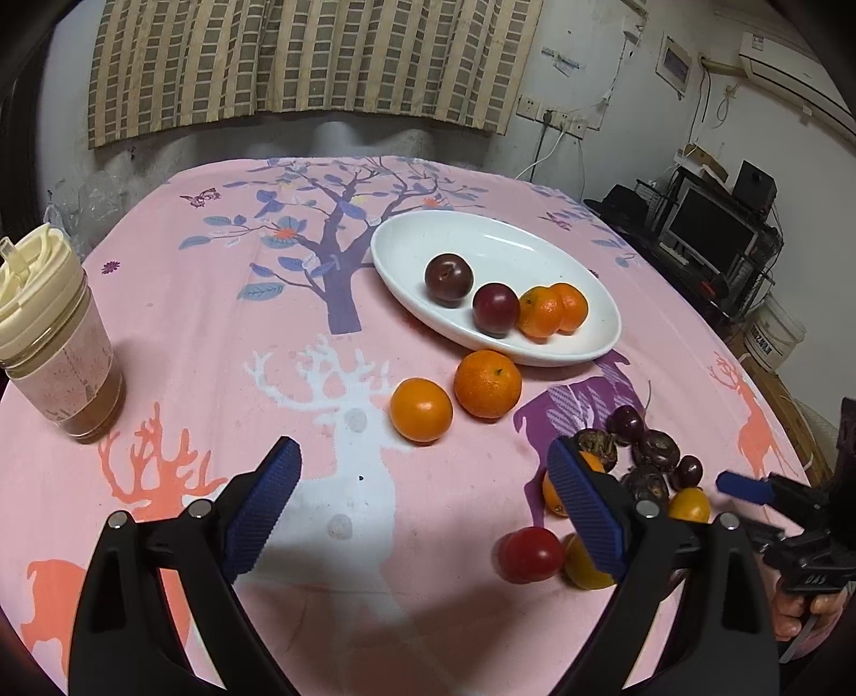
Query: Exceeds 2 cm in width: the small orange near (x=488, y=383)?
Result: yes
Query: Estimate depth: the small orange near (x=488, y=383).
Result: The small orange near (x=488, y=383) sits about 19.4 cm away.
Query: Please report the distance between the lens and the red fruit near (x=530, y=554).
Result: 12.9 cm or so.
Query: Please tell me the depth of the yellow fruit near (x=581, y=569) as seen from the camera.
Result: About 12.6 cm from the camera.
